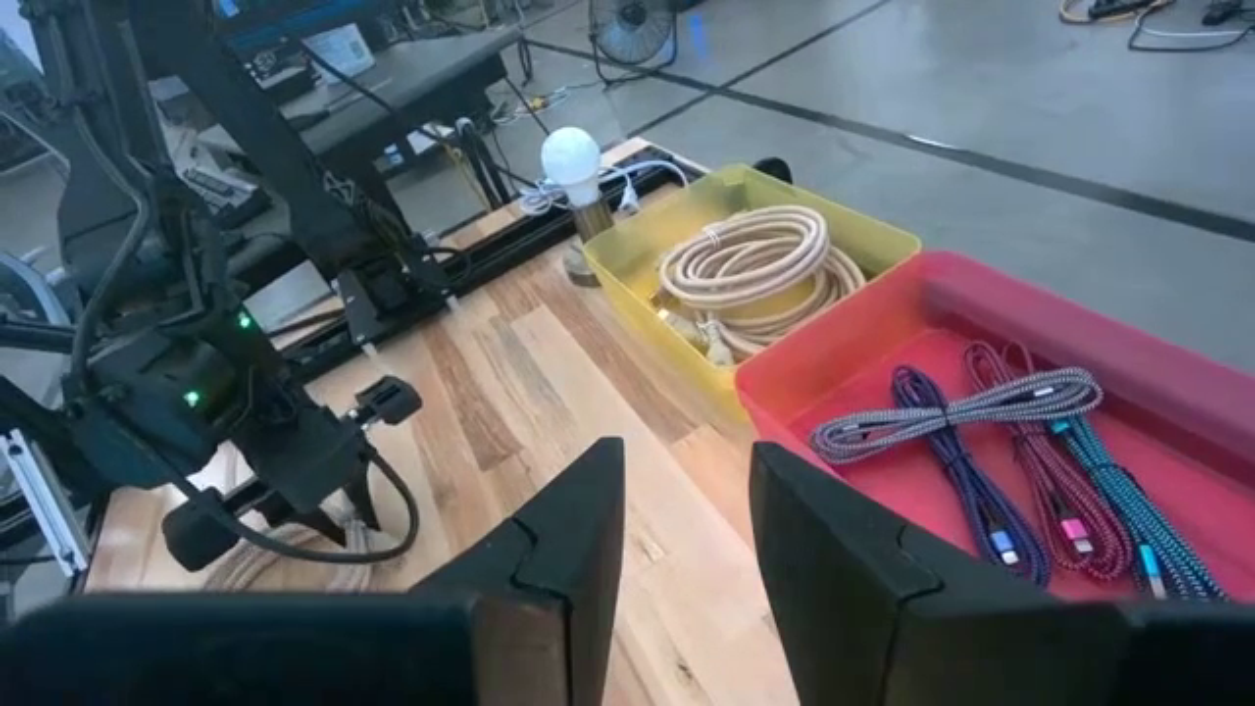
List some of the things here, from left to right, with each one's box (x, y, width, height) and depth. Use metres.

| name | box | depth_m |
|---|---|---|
| white light bulb | [541, 127, 59, 81] | 0.617 |
| yellow plastic bin | [586, 165, 336, 253] | 0.640 |
| red plastic bin | [735, 253, 520, 347] | 0.347 |
| gray braided cable | [810, 367, 294, 98] | 0.377 |
| dark blue braided cable | [892, 367, 159, 219] | 0.359 |
| pink braided cable | [965, 341, 168, 239] | 0.328 |
| teal braided cable | [1051, 416, 177, 184] | 0.305 |

